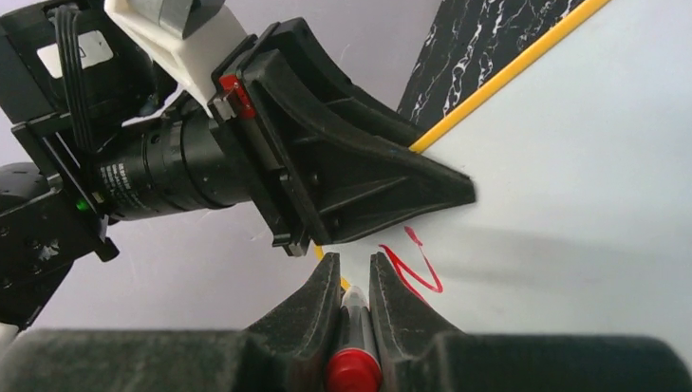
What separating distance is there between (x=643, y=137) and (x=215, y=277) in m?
0.602

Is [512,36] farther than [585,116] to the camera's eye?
Yes

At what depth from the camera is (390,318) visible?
87mm

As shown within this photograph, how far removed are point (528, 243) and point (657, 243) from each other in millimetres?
57

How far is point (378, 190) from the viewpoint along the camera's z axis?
20.6 centimetres

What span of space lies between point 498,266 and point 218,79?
17.0 cm

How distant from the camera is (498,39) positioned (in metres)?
0.558

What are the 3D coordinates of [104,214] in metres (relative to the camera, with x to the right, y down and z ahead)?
(-0.139, 0.011, 0.241)

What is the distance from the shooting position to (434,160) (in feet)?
0.693

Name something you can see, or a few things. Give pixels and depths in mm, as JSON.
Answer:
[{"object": "board", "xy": [603, 167], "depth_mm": 181}, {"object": "red marker", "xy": [353, 374], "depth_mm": 76}, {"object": "red writing", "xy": [413, 269], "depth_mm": 248}]

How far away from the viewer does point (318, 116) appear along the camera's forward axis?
18.2 cm

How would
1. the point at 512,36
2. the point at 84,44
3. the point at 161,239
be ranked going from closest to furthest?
the point at 84,44 < the point at 512,36 < the point at 161,239

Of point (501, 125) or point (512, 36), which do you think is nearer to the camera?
point (501, 125)

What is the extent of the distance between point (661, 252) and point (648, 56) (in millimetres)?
93

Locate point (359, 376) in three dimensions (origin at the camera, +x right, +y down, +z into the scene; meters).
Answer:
(0.003, 0.034, 0.076)

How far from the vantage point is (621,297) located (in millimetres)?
204

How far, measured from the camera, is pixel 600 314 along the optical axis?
8.35 inches

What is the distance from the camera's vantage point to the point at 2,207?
0.199 metres
